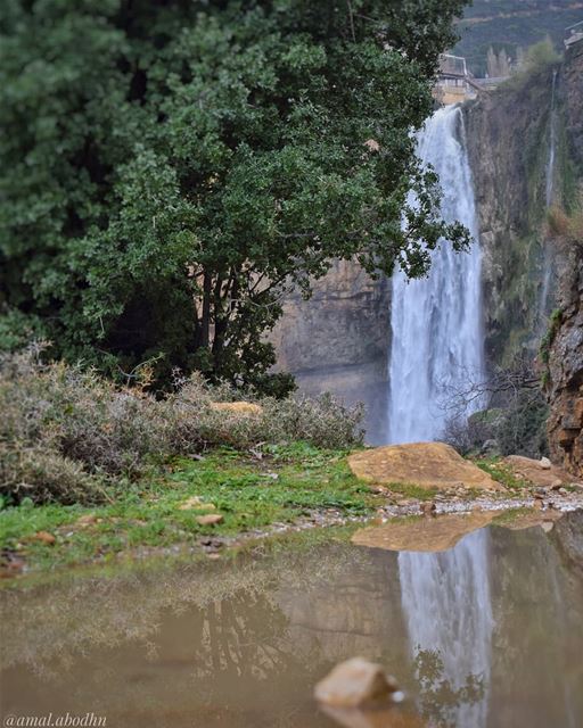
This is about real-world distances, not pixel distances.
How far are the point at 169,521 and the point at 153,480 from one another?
1.70 meters

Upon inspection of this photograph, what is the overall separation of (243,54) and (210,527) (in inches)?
196

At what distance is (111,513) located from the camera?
302 inches

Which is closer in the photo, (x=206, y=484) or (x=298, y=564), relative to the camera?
(x=298, y=564)

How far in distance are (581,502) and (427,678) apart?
6469 mm

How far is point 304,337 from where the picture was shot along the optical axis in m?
45.8

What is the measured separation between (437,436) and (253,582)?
83.2ft

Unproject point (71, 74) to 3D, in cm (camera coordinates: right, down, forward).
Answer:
(-186, -244, 773)

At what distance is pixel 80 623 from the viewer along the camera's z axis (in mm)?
5324

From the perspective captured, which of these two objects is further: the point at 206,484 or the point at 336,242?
the point at 336,242

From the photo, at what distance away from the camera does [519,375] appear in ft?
70.1

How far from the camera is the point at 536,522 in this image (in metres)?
8.88

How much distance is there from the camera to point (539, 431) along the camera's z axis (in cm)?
2094

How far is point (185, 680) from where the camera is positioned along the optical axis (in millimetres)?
4441

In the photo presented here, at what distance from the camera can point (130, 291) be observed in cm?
1107

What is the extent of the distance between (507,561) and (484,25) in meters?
53.1

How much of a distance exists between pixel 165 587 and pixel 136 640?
109 cm

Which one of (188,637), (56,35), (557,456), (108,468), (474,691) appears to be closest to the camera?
(474,691)

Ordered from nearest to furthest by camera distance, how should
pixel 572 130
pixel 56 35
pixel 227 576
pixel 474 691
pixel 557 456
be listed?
pixel 474 691, pixel 227 576, pixel 56 35, pixel 557 456, pixel 572 130

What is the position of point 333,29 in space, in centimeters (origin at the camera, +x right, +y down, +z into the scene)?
(52, -417, 1140)

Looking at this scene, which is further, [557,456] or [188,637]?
[557,456]

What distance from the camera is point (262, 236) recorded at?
43.0ft

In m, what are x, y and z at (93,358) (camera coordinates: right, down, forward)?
(-2.47, -0.06, 11.48)
